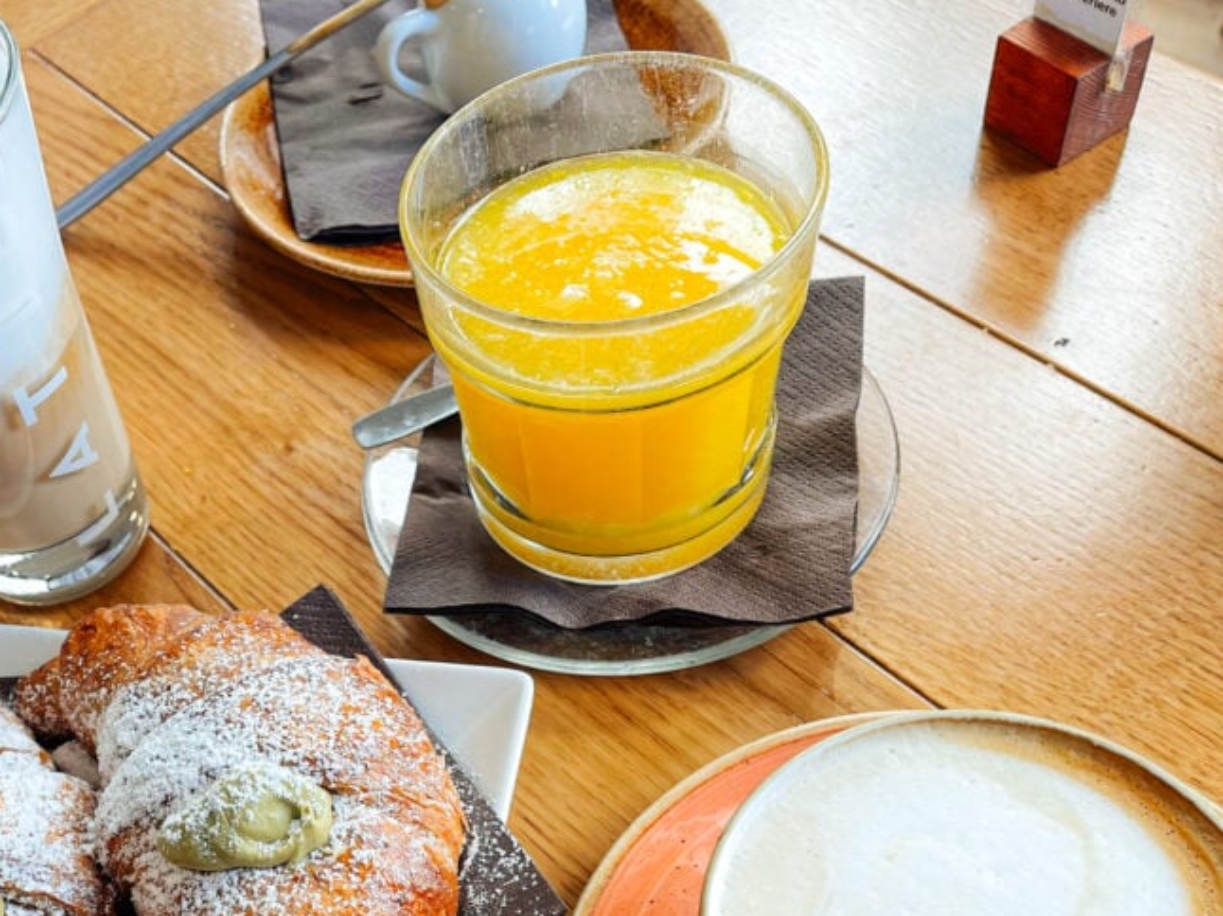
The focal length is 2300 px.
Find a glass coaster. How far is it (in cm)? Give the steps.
Position in the image: (629, 634)
Edge pixels: (381, 568), (877, 538)
Apparent size = sqrt((877 - 381)^2 + (568 - 538)^2) = 497 px
Physical size ≈ 12.5 cm
Distance = focal length * physical size / apparent size = 2300 * 12.5 / 497 = 57.8 cm
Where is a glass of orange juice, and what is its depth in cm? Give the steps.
Position in the image: (618, 299)
Edge pixels: (599, 583), (629, 52)
Apparent size = sqrt((629 - 599)^2 + (583 - 52)^2) = 532 px
Physical size ≈ 13.0 cm
Distance = focal length * physical size / apparent size = 2300 * 13.0 / 532 = 56.2 cm
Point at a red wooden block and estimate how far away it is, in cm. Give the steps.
Position in the image: (1063, 88)
Edge pixels: (987, 101), (1146, 72)
Apparent size = sqrt((1146 - 987)^2 + (101 - 72)^2) = 162 px
Physical size ≈ 4.5 cm
Distance = focal length * physical size / apparent size = 2300 * 4.5 / 162 = 63.9 cm
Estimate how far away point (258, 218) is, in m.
0.682
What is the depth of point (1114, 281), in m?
0.614
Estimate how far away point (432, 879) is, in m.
0.492
